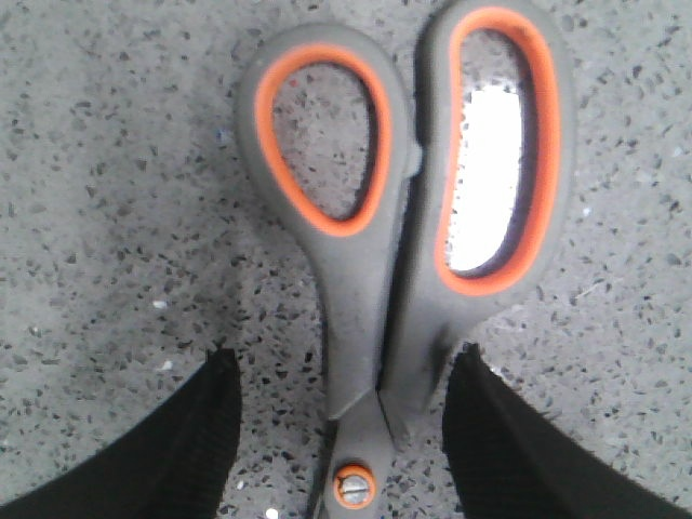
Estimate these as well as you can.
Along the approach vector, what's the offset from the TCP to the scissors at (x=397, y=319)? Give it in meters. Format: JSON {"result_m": 0.016}
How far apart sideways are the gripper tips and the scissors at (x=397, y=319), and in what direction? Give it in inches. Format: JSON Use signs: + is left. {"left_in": -0.5}
